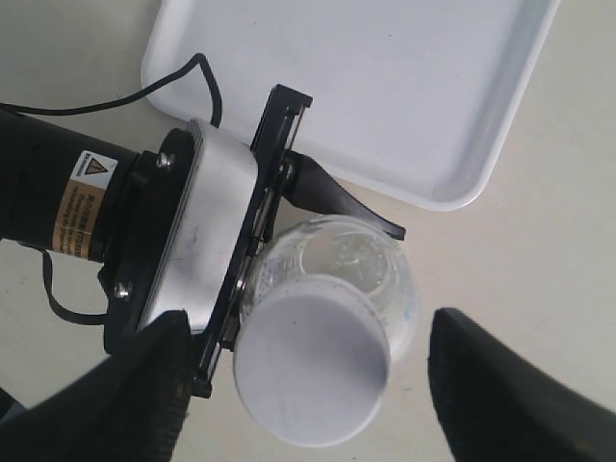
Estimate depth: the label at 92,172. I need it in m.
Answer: The distance between the lens and the label at 92,172 is 0.205 metres.
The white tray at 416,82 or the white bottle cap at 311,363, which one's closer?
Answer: When the white bottle cap at 311,363 and the white tray at 416,82 are compared by distance to the camera, the closer is the white bottle cap.
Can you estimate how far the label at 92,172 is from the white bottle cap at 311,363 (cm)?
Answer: The white bottle cap at 311,363 and the label at 92,172 sit about 13.9 centimetres from each other.
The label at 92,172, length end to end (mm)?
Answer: Physically, the label at 92,172 is about 46 millimetres in length.
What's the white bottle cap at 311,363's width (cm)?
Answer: Width-wise, the white bottle cap at 311,363 comes in at 3.8 centimetres.
